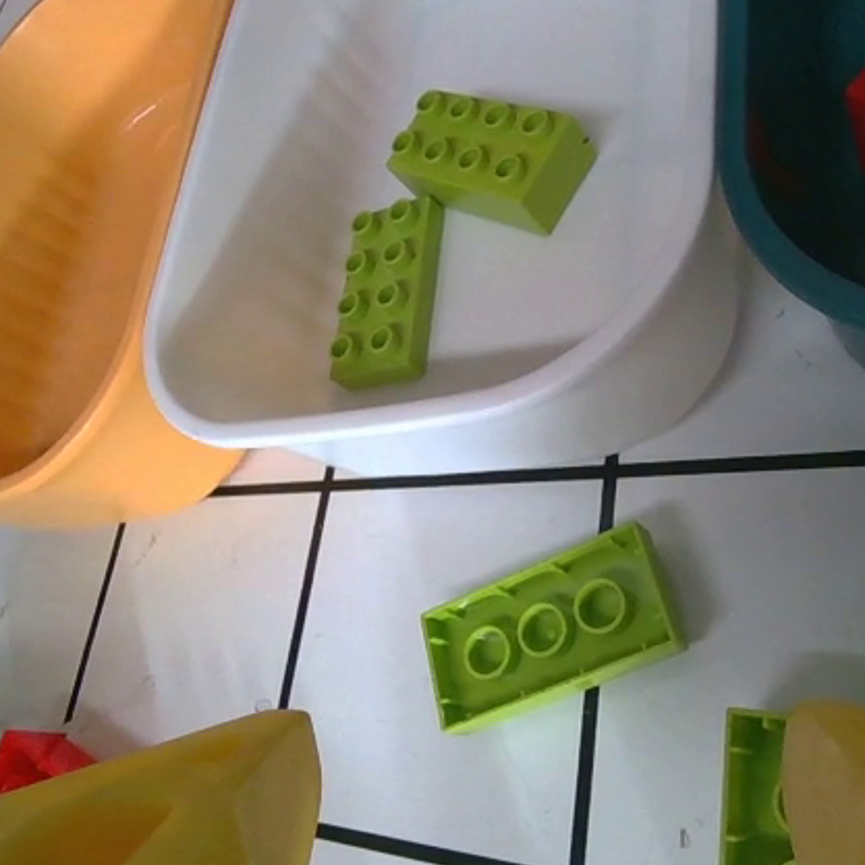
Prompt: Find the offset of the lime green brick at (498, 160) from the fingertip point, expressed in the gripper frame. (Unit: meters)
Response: left: 0.012 m; up: 0.040 m; forward: 0.189 m

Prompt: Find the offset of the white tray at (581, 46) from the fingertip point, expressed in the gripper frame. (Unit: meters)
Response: right: 0.015 m; up: 0.071 m; forward: 0.242 m

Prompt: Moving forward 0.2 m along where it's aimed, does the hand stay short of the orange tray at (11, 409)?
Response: yep

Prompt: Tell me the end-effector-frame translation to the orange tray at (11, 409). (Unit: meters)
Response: left: 0.224 m; down: 0.068 m; forward: 0.250 m

